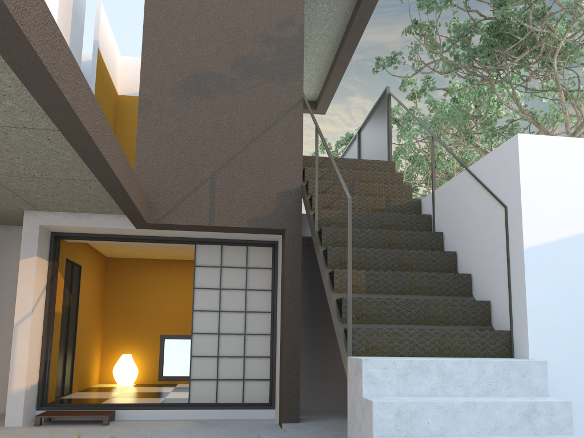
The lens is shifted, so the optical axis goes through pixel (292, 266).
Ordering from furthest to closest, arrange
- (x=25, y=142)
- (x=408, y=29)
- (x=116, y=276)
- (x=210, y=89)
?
(x=116, y=276), (x=408, y=29), (x=210, y=89), (x=25, y=142)

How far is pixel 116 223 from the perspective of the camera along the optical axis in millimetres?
5379

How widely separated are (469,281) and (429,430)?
1.62m

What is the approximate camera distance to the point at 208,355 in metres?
5.78

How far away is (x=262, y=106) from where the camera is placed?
5455 millimetres

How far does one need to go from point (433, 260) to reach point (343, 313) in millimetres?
1130

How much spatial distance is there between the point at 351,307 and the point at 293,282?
2008 millimetres

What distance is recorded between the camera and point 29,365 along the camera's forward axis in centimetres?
512

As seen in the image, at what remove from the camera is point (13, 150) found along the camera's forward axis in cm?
355

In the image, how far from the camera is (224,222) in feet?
17.1

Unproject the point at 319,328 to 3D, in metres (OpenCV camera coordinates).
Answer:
(0.30, 0.70, 5.63)

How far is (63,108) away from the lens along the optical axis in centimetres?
255

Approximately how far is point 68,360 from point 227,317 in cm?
230

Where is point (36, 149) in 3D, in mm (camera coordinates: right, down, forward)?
(-1787, -821, 3519)

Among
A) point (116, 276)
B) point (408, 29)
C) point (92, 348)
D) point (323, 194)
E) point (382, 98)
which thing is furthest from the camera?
point (116, 276)

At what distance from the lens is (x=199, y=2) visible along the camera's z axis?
18.1 feet

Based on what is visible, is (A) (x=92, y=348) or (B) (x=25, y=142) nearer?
(B) (x=25, y=142)

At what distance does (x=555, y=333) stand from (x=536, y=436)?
81cm

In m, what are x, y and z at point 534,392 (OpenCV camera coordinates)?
(1.45, 0.75, 3.02)

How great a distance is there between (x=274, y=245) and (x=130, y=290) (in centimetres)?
346

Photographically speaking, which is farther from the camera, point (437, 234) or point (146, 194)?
point (146, 194)

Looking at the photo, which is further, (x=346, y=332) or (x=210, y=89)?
(x=210, y=89)

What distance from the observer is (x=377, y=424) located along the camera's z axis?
2660 mm
